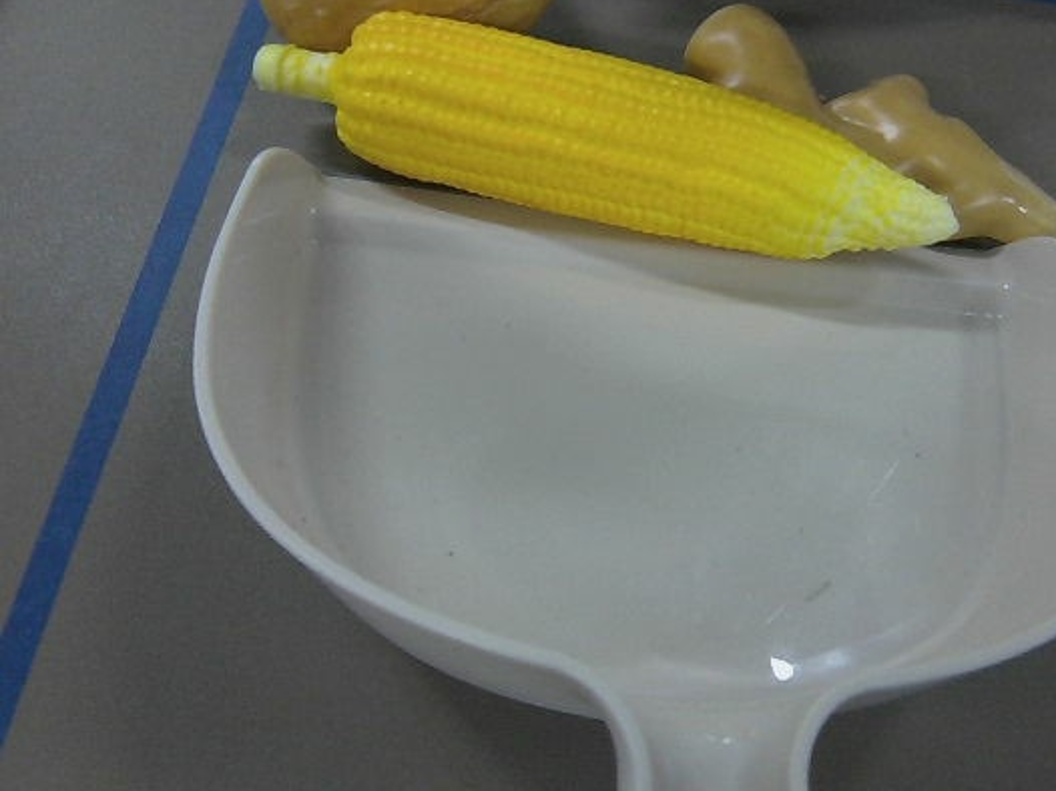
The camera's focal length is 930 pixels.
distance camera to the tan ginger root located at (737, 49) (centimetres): 28.7
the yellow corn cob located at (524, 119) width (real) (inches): 1.8
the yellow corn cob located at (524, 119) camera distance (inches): 10.2
